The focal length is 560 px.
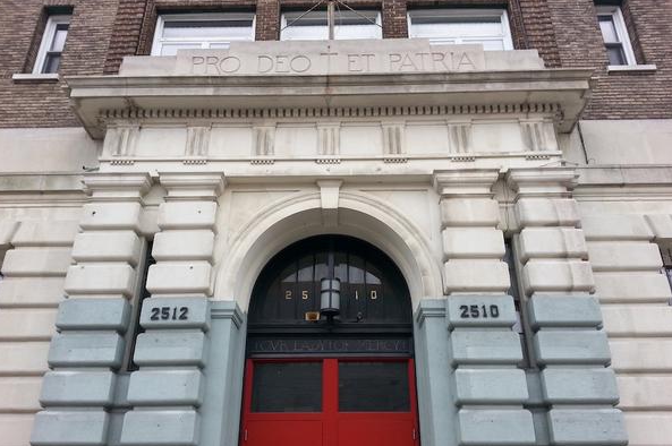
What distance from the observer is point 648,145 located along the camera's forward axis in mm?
10047

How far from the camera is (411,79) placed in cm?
910

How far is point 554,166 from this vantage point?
346 inches

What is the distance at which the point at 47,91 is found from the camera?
36.5 ft

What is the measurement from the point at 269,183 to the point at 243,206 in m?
0.57

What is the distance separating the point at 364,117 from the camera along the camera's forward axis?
952cm

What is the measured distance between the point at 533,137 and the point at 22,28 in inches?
426

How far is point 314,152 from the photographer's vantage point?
926 cm

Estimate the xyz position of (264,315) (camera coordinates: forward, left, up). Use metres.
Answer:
(9.35, 1.20, -1.56)

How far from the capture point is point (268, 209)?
29.5 feet

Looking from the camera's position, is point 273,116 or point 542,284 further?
point 273,116

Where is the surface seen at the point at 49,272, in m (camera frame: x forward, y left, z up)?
(8.92, 4.61, -0.79)

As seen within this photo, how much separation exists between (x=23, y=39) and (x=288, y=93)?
674 centimetres

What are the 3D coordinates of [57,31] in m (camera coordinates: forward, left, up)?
(12.51, 6.29, 4.34)

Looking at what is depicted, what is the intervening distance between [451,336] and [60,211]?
22.5 ft

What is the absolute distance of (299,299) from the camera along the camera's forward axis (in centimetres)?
939

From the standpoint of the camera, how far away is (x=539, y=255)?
828 centimetres

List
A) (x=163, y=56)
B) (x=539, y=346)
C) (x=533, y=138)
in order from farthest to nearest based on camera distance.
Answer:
(x=163, y=56)
(x=533, y=138)
(x=539, y=346)

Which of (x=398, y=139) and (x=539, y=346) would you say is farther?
(x=398, y=139)

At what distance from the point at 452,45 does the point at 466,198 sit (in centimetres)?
307

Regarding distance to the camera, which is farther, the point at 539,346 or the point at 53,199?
the point at 53,199

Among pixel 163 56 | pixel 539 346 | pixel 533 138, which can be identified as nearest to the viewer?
pixel 539 346

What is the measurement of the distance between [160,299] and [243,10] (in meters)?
7.24
